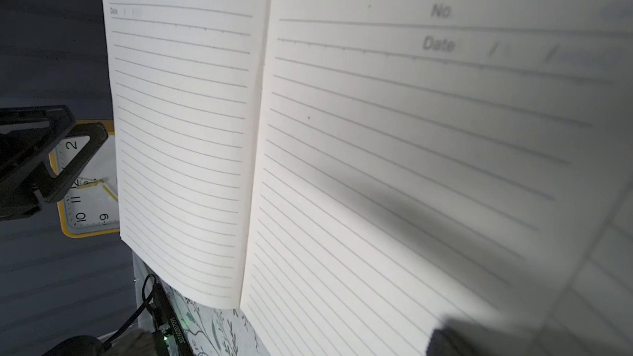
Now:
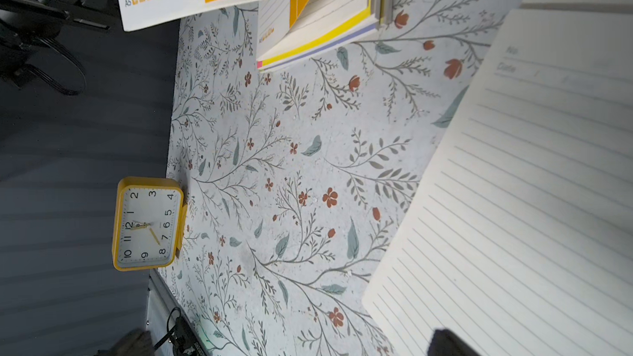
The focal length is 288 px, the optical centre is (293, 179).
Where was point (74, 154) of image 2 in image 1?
[0, 92]
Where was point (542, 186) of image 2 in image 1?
out of view
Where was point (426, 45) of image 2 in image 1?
out of view
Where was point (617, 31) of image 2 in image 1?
out of view
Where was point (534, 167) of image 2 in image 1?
out of view
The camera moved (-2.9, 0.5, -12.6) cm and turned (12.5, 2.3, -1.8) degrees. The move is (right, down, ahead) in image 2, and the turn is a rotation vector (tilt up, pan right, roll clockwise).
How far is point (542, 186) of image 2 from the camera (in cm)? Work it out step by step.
Match in image 1: out of view, so can't triangulate
Depth ≈ 14.9 cm
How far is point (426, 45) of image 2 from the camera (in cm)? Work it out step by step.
Match in image 1: out of view, so can't triangulate
Depth ≈ 19.9 cm
